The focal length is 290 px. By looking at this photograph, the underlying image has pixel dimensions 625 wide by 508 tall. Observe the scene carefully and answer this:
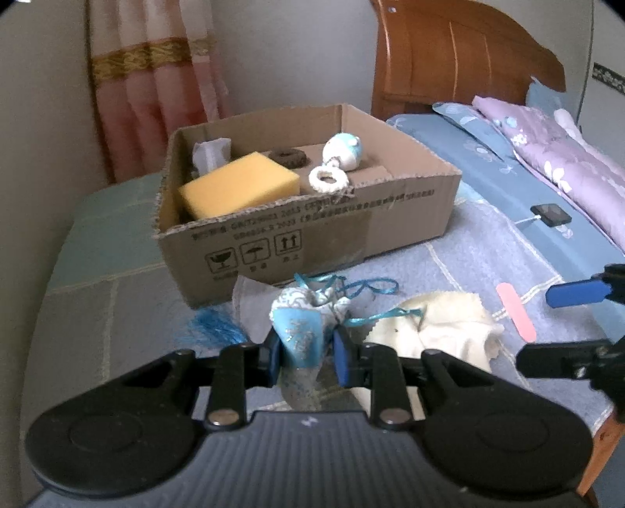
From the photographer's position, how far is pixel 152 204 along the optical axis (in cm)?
32.3

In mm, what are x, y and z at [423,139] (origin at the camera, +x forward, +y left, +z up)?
(841, -375, 404)

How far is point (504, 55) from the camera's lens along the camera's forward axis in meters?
0.939

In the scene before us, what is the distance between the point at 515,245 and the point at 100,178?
74.1 centimetres

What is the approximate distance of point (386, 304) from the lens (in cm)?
22.5

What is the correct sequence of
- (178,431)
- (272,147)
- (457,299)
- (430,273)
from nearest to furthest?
(178,431) < (457,299) < (430,273) < (272,147)

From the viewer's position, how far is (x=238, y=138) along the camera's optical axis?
1.223 ft

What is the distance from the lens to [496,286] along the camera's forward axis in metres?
0.235

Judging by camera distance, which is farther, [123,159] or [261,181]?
[123,159]

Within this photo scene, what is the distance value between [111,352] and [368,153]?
37.5 centimetres

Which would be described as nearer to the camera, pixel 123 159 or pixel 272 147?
pixel 272 147

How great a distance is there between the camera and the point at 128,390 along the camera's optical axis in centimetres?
6.2

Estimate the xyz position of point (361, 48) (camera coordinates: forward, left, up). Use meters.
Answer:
(0.927, -0.210, 0.865)

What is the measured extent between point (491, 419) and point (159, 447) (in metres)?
0.073

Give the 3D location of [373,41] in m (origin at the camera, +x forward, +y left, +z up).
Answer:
(0.911, -0.262, 0.905)

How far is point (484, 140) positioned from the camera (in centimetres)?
81.4

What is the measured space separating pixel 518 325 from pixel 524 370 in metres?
0.114

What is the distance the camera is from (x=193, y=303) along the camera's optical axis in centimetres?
21.0

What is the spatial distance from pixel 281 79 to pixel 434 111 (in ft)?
2.104

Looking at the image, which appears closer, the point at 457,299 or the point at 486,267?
the point at 457,299

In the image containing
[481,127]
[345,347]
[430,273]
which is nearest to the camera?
[345,347]

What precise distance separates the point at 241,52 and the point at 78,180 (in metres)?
0.760

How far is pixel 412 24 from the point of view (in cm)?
78.4
